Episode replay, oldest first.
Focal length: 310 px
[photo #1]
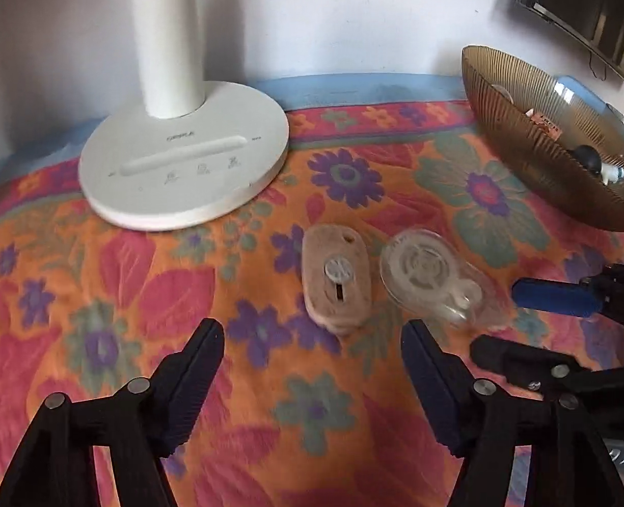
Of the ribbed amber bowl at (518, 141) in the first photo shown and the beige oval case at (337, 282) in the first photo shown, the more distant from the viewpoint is the ribbed amber bowl.
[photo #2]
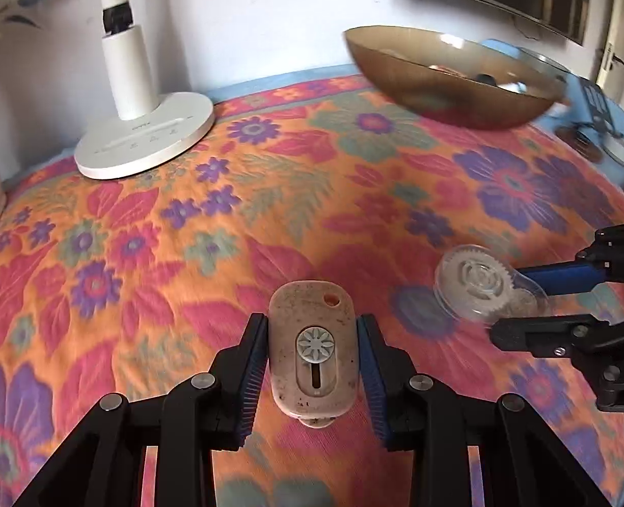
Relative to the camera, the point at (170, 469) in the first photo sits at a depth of 100 mm.
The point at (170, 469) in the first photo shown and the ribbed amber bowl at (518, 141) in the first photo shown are 285 mm apart.
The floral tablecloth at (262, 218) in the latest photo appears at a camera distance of 196 mm.
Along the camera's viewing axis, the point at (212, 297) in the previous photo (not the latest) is 149 mm out.
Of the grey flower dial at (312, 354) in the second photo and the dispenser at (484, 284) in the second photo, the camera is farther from the dispenser.
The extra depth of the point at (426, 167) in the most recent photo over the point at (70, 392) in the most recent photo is 120 mm.
